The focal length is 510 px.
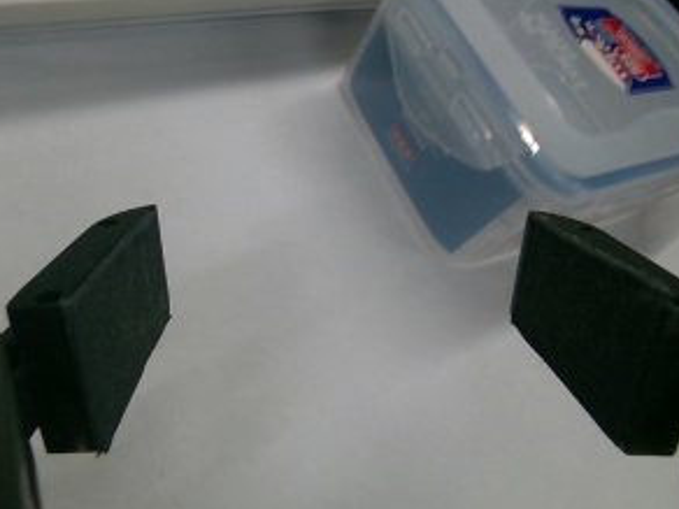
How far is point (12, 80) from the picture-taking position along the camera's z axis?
174mm

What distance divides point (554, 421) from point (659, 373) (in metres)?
0.14

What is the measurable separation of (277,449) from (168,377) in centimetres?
4.0

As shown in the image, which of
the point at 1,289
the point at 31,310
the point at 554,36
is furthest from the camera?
the point at 554,36

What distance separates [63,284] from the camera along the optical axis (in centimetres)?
7.1

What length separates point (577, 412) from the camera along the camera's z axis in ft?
0.70

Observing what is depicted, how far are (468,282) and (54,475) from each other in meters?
0.17

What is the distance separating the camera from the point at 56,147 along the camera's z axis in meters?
0.17

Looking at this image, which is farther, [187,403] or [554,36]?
[554,36]

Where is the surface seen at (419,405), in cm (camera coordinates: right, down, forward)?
(2.8, 5.4, 18.1)

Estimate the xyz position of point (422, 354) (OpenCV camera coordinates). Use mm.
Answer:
(31, 38, 193)

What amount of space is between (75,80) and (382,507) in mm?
187

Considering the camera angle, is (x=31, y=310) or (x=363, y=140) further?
(x=363, y=140)

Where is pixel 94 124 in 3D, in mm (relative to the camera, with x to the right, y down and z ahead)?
(-91, -48, 180)

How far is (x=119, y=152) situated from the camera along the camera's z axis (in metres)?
0.18

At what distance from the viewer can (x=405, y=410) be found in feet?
0.58

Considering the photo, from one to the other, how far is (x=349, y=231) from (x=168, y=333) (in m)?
0.09

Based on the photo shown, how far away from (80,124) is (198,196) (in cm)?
5.0

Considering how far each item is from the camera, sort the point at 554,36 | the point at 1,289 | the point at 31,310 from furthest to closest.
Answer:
the point at 554,36 → the point at 1,289 → the point at 31,310

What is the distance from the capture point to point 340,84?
0.25 metres

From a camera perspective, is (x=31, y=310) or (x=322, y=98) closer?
(x=31, y=310)

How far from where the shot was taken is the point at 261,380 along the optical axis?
0.525 ft

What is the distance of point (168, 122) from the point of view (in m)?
0.20
